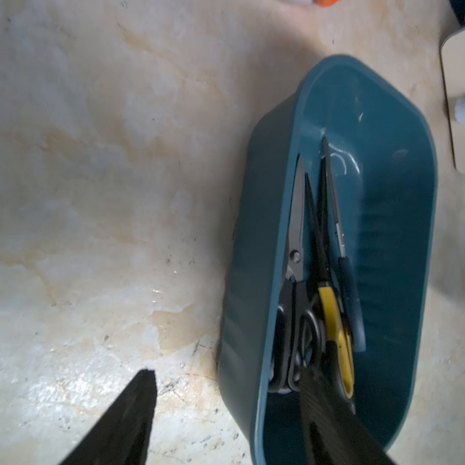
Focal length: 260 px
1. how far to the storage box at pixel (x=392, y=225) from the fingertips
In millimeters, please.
around 208 mm
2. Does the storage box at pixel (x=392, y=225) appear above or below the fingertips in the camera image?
above
